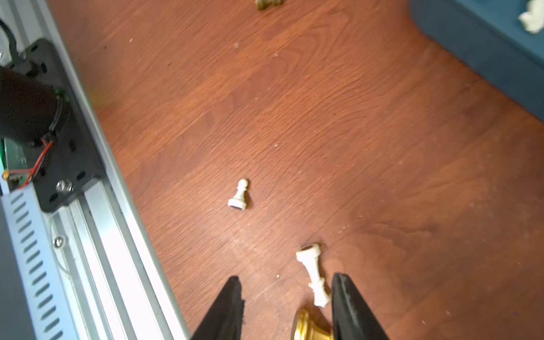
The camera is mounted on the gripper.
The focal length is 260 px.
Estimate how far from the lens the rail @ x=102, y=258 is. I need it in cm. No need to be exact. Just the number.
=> 26
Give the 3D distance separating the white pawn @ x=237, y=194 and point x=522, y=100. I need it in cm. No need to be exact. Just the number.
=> 23
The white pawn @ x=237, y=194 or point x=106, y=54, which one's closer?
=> white pawn @ x=237, y=194
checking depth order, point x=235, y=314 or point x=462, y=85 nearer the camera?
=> point x=235, y=314
